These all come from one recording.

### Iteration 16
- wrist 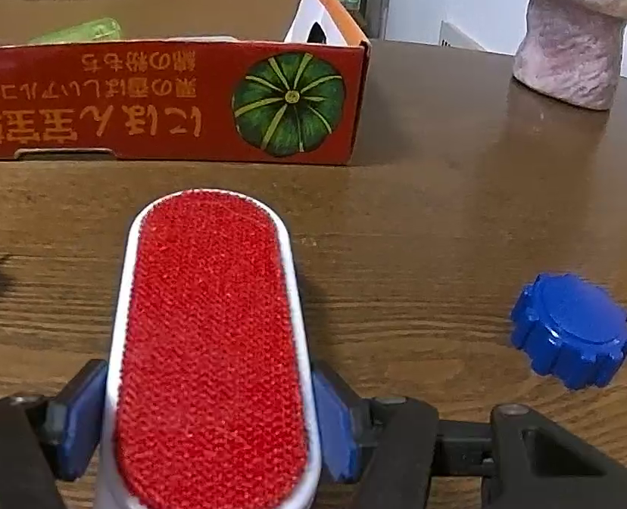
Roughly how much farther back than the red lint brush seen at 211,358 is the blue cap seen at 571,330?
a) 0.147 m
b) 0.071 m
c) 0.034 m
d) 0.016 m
b

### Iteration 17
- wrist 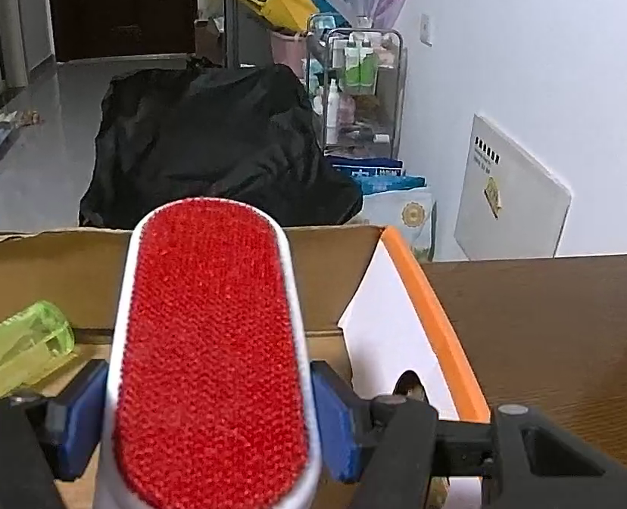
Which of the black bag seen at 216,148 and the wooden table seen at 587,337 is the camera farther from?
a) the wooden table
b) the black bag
b
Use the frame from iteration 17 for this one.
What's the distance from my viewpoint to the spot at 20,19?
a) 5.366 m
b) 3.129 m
b

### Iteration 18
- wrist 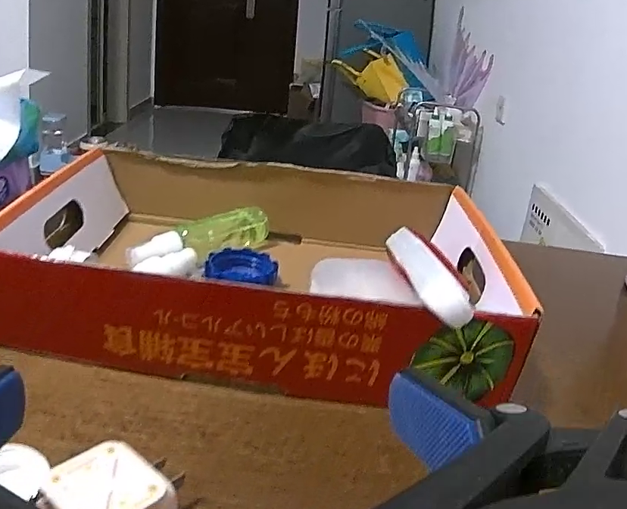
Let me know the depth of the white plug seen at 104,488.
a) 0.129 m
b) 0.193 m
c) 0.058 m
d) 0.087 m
b
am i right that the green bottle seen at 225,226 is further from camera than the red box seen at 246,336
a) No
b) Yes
b
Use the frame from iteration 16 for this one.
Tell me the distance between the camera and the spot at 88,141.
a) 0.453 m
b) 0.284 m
b
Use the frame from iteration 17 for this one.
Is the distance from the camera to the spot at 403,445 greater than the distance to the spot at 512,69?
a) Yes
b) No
b
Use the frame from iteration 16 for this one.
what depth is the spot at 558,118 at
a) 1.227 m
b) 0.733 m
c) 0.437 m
c
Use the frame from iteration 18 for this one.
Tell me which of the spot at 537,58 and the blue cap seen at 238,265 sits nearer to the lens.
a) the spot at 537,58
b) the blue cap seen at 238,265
b
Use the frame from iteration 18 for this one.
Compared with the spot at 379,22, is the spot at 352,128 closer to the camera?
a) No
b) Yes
b
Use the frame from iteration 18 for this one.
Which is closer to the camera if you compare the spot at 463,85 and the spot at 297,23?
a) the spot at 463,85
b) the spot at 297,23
a
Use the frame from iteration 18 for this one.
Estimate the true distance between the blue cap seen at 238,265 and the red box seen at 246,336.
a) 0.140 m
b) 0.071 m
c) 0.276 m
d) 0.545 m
a
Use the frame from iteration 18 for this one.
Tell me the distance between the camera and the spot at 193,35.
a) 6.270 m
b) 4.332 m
b
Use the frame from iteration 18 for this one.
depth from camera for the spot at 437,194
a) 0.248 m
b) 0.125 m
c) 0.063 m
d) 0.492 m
d
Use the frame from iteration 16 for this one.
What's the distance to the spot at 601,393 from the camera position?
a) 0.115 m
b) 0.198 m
b
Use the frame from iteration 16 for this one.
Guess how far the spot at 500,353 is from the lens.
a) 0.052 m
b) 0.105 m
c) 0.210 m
c
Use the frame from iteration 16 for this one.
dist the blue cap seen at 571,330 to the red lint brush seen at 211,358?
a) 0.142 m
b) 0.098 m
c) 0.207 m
a
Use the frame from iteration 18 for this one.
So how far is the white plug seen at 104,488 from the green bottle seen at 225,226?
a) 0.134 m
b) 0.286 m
b
